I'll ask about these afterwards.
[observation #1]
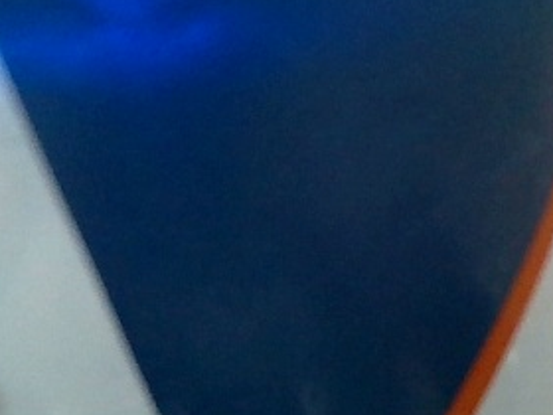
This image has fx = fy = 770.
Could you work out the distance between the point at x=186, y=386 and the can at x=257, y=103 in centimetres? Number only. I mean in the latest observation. 2.9
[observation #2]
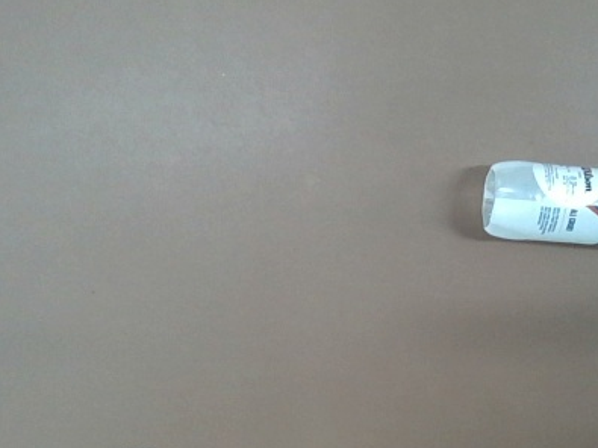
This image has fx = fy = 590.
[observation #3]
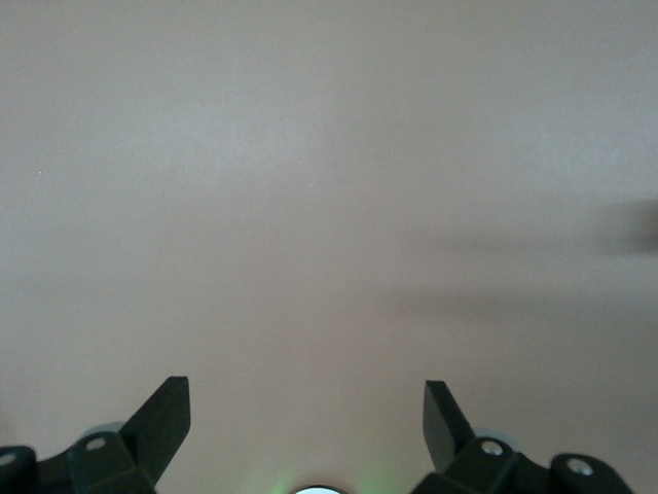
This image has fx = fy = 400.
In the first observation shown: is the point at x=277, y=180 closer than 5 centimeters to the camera No
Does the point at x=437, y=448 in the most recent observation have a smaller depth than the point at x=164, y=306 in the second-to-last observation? Yes
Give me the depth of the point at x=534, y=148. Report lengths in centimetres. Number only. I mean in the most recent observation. 58.6
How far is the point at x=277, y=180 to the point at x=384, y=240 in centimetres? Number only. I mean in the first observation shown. 1.3
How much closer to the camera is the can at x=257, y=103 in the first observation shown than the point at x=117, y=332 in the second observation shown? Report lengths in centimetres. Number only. 60.0
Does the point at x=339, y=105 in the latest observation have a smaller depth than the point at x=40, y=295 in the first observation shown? No
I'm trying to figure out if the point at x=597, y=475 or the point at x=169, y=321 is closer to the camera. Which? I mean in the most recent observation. point at x=597, y=475
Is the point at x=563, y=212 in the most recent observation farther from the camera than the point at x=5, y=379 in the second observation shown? No
